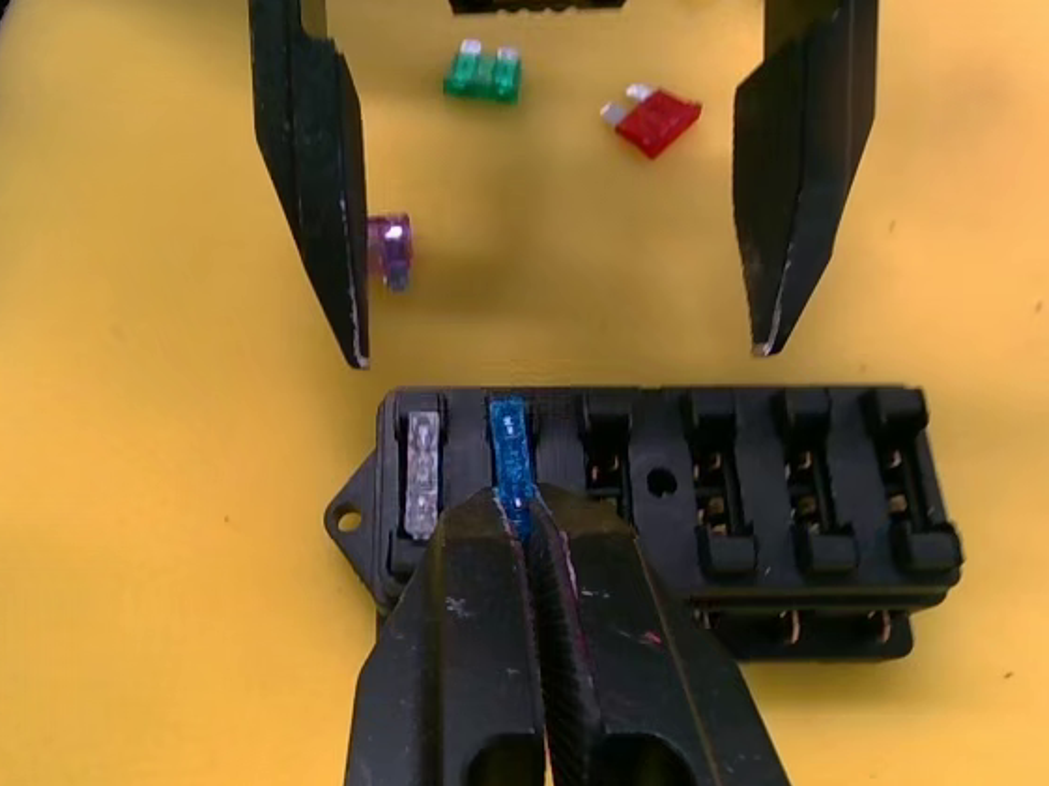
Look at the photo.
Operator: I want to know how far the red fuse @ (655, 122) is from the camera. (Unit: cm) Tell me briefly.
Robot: Maybe 17.1 centimeters.
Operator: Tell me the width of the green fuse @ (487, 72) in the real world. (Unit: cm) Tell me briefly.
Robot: Around 1.7 centimeters, I'd say.
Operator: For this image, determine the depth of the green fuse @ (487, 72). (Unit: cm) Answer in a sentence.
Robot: It's about 17.6 centimeters away.
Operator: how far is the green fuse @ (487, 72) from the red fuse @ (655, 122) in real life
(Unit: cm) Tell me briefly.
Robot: Just about 4.2 centimeters.
